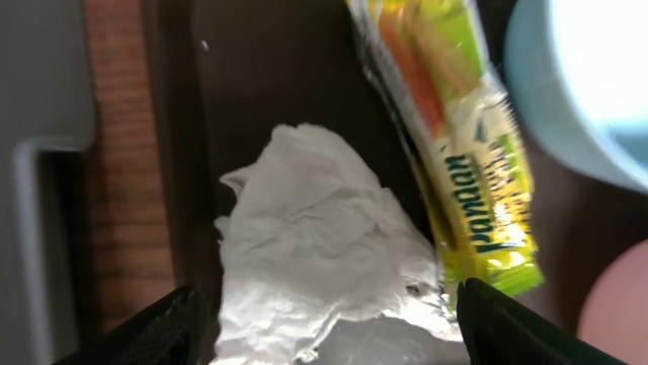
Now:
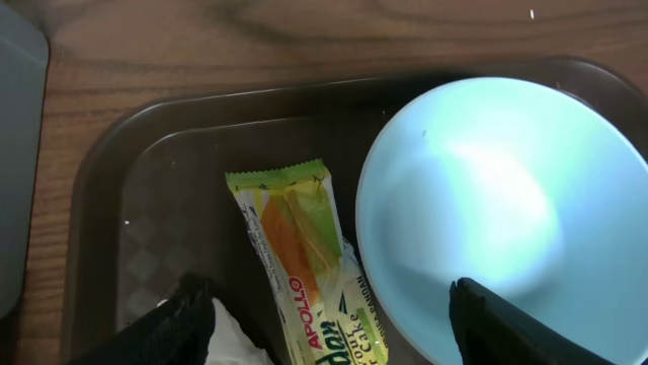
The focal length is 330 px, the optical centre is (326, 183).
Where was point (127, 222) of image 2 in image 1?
[204, 44]
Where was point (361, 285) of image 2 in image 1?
[509, 107]
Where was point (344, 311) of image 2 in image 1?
[482, 141]
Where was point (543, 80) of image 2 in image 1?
out of view
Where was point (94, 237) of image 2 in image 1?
[168, 64]
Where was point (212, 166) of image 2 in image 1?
out of view
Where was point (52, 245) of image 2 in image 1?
[119, 74]
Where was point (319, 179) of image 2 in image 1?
out of view
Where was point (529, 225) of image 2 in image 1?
out of view
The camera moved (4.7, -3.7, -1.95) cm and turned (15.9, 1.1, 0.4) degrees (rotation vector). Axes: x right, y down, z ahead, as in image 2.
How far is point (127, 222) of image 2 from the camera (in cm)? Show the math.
In image 1: (204, 44)
Lens distortion: small
With the camera's turn undone = (204, 44) rotated by (-15.9, -1.1, -0.4) degrees = (205, 143)
Shift in y = 143 − 222 = -79 px
Pixels from centre = 143 − 183 = -40 px
Depth = (focal length × move down − pixels from centre × move ahead) ÷ shift = (330 × (-3.7) − (-40) × (-1.95)) ÷ (-79) = (-1221 − 78) ÷ (-79) = -1299 ÷ (-79) = 16.4 cm
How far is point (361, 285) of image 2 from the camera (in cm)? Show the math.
In image 1: (509, 107)
Lens distortion: small
With the camera's turn undone = (509, 107) rotated by (-15.9, -1.1, -0.4) degrees = (496, 199)
Shift in x = 496 − 361 = 135 px
Pixels from centre = 496 − 326 = 170 px
Depth = (focal length × move right − pixels from centre × move ahead) ÷ shift = (330 × 4.7 − 170 × (-1.95)) ÷ 135 = (1551 − (-331.5)) ÷ 135 = 1882.5 ÷ 135 = 13.9 cm
